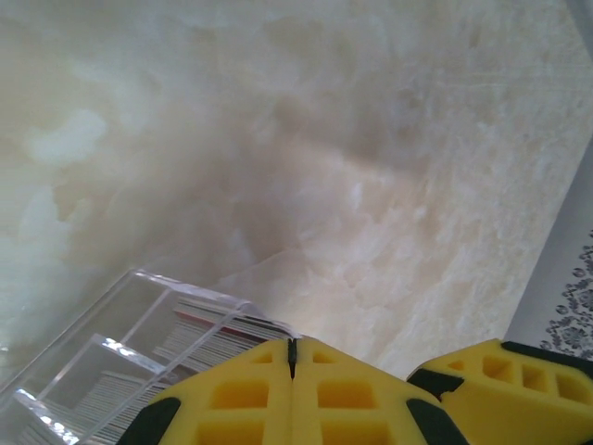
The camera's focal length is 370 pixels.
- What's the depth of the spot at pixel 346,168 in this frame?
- Roughly 21.8 centimeters.
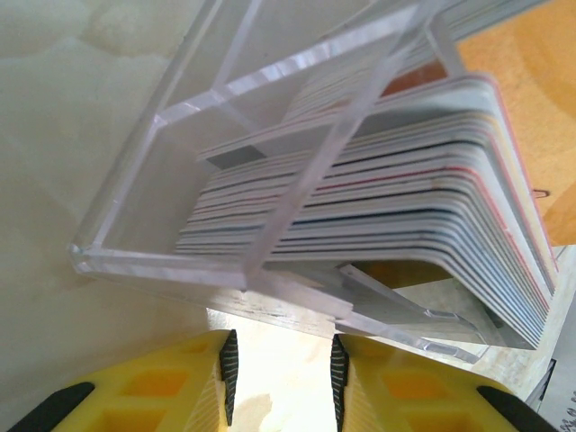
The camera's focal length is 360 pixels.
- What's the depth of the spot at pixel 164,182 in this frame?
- Roughly 7.6 centimeters.
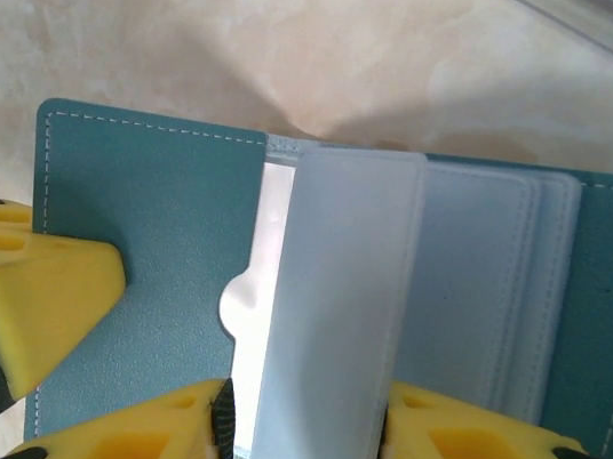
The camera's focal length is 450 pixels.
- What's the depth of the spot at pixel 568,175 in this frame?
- Roughly 8.8 centimeters.
